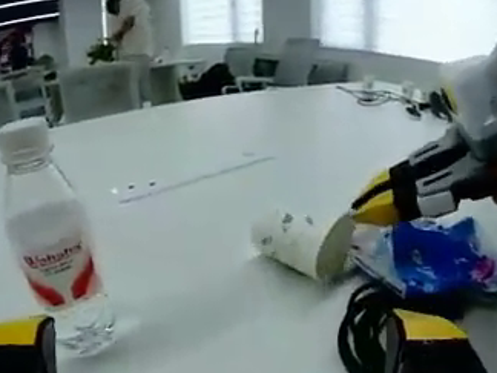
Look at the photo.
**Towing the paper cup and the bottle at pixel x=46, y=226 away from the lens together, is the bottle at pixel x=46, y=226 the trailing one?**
Yes.

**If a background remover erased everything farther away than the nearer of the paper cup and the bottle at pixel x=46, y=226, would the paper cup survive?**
No.

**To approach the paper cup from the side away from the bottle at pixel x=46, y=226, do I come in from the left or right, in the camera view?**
Right.

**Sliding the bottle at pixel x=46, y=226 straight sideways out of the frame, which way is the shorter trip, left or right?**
Left.

